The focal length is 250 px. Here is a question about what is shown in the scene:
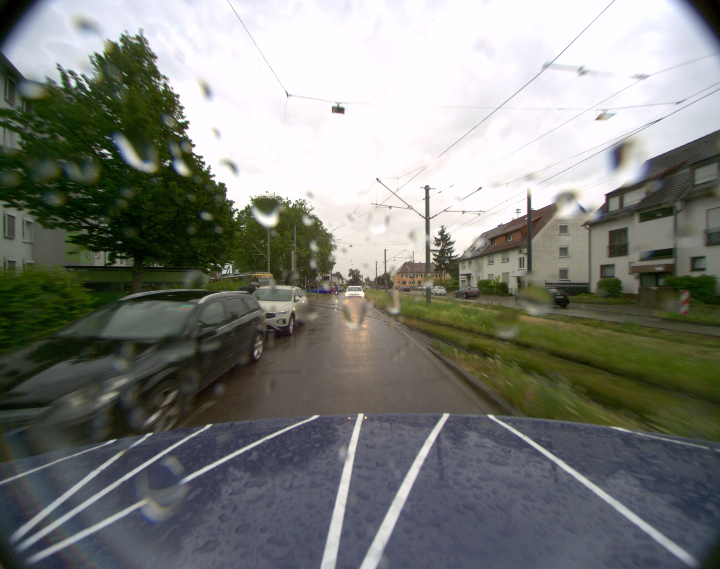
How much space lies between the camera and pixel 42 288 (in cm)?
500

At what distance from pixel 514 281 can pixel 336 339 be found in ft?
109

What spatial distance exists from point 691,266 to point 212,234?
27.4m

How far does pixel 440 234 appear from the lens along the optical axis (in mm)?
57854

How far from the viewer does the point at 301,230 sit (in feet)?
139

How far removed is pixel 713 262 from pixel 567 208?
17754 millimetres

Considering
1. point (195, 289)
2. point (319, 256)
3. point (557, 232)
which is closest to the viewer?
point (195, 289)

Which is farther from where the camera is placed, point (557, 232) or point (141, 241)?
point (557, 232)

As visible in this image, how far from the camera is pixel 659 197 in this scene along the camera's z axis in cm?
1726

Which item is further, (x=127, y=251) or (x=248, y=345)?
(x=127, y=251)

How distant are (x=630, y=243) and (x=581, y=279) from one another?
12.8 m

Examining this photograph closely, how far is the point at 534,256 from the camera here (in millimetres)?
30254

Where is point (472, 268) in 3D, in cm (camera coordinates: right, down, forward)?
(1998, -338, 4557)

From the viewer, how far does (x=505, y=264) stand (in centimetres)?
3536

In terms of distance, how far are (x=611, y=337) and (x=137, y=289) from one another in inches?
666

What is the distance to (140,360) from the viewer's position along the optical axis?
2.73 metres

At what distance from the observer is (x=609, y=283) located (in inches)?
764

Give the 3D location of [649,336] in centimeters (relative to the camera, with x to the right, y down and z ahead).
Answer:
(847, 144, 743)

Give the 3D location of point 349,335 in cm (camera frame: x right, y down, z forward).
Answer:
(-41, 161, 853)

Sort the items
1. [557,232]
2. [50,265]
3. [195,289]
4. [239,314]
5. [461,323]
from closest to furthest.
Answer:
[239,314] → [461,323] → [195,289] → [50,265] → [557,232]

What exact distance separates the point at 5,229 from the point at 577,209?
4964cm

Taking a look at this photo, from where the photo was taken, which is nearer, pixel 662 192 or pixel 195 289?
pixel 195 289

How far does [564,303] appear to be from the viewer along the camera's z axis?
56.4ft
